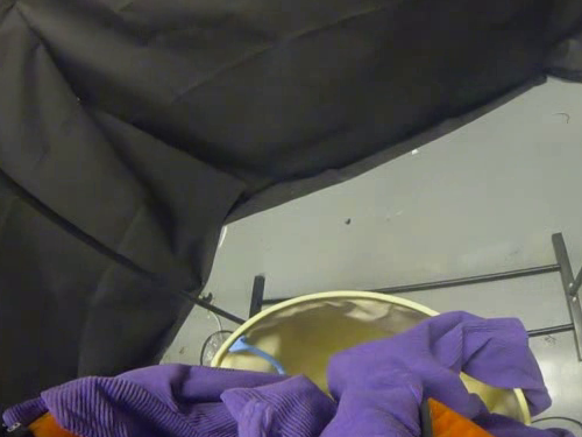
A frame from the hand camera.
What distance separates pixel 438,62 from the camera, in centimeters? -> about 88.3 cm
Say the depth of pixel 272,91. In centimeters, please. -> about 94.4 cm
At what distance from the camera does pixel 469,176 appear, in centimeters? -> about 89.3 cm
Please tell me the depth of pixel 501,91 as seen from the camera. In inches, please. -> about 37.6 in
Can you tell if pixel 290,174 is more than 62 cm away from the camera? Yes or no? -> yes
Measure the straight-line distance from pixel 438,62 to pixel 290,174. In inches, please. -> about 22.4 in
